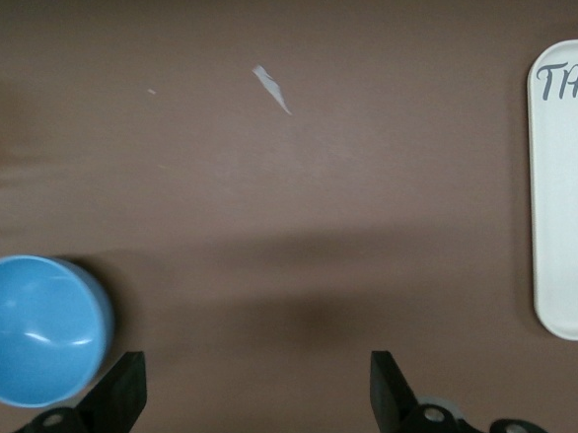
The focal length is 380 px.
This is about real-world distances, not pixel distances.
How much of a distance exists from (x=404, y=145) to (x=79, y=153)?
12.28 inches

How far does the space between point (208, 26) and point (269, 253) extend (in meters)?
0.222

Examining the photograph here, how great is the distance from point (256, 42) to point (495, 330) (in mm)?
350

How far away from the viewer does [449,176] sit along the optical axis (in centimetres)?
35.2

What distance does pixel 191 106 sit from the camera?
1.183 feet

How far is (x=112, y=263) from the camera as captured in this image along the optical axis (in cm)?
37.1

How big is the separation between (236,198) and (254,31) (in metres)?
0.158

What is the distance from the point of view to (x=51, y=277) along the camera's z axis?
1.151 ft

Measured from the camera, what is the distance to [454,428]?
0.099m

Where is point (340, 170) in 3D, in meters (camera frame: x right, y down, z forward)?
(0.048, -0.043, 0.357)

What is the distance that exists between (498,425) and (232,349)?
0.302 m

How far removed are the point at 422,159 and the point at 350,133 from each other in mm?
70

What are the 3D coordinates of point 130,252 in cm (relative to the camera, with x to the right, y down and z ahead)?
(-15.5, 3.6, 37.0)

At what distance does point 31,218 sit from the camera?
37.3 cm

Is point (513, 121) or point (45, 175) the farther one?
point (45, 175)

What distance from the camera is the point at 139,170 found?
0.366 meters

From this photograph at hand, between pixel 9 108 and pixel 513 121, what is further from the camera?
pixel 9 108

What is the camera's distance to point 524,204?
35.1 cm

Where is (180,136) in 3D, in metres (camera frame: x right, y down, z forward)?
(-0.103, -0.076, 0.362)

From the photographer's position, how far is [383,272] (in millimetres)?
360
